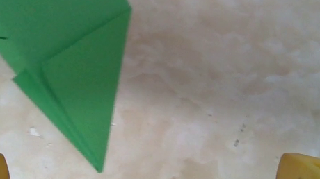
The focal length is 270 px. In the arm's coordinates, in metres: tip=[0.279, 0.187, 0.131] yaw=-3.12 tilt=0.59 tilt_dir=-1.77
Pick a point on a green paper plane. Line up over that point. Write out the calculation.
Green paper plane: at (62, 37)
Going straight down, the gripper lands at: (119, 129)
Gap right in the image: about -0.042 m
Gap up in the image: about 0.067 m
Image right, in the arm's axes = (cos(yaw), sin(yaw)) = (cos(-3.12), sin(-3.12)) = (-1.000, -0.022)
Image up, in the arm's axes = (-sin(yaw), cos(yaw)) = (0.022, -1.000)
Move = gap right * image right + gap up * image up = -0.042 * (-1.000, -0.022) + 0.067 * (0.022, -1.000) = (0.043, -0.066) m
Goal = tip + move = (0.279, 0.187) + (0.043, -0.066) = (0.322, 0.121) m
Distance to move = sqrt(0.043^2 + (-0.066)^2) = 0.079 m
Lined up before the move (within 0.02 m)? 0.079 >= 0.02, so no
